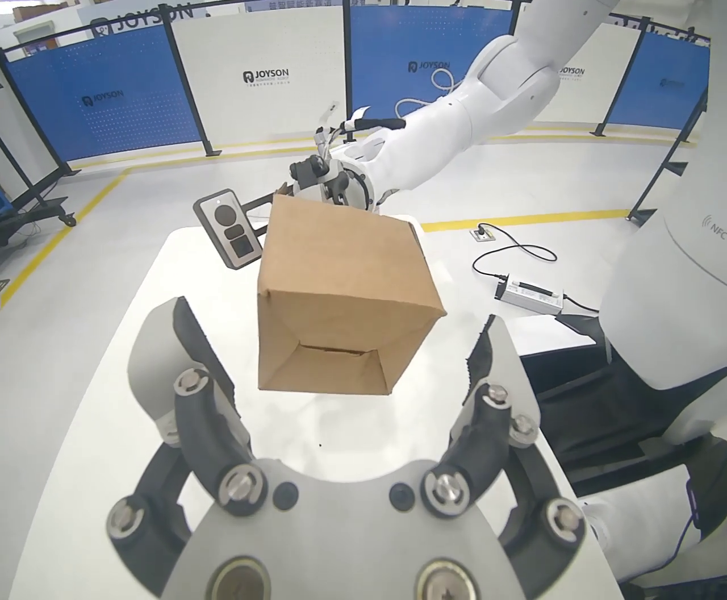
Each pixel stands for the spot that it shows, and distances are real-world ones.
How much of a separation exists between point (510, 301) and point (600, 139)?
3.04 meters

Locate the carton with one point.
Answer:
(341, 295)

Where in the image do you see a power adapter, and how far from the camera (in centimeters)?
[531, 295], 119.4 centimeters

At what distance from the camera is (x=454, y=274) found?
1.42 m

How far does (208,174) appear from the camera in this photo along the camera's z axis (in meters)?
2.34

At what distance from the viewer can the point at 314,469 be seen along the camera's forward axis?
0.30m

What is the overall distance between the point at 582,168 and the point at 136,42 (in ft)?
12.66

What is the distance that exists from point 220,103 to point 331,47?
1.09 m

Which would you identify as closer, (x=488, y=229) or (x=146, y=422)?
(x=146, y=422)

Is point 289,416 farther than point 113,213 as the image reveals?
No

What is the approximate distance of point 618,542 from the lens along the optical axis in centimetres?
39.6

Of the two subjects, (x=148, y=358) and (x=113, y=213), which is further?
(x=113, y=213)

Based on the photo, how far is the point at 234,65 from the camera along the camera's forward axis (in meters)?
2.16

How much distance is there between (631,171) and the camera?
218.1 centimetres

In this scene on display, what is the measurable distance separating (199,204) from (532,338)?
0.81 meters

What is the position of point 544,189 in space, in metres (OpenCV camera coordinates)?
(1.498, -0.875, 1.989)

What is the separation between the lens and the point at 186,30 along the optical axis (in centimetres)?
193.9

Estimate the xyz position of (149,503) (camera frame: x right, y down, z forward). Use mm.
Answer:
(-49, 49, 63)

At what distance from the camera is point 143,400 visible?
0.255 ft
